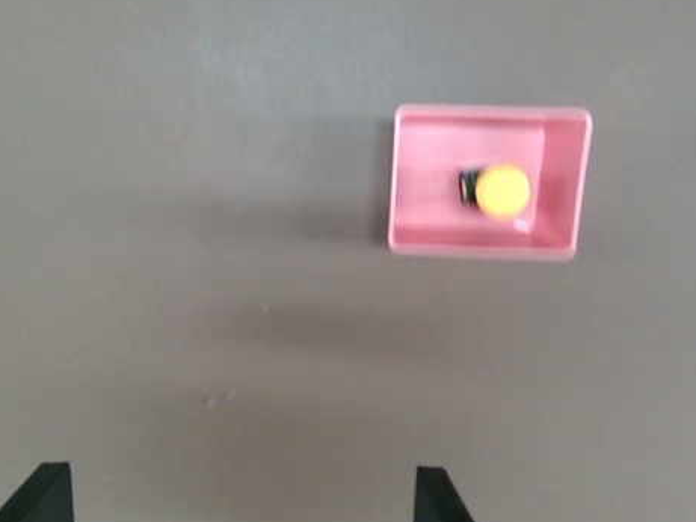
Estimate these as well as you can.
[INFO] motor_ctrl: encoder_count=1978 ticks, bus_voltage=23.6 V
> would 20 cm of forward travel leave the gripper short of the spot at <500, 190>
Yes
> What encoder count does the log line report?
1978 ticks
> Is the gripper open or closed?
The gripper is open, with its two fingers set well apart.
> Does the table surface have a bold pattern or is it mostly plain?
The surface is mostly plain, with soft shadows and a few faint pale marks.
> Horizontal and vertical move so the jaws point at the box at <420, 175> (cm)?
13.0 to the right / 10.1 up
> The box at <420, 175>: still ahead of the fingertips after they advance 20 cm in the direction they face?
Yes
> alignment move for the spot at <500, 190> (cm)?
17.1 to the right / 8.6 up
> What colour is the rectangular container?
Pink
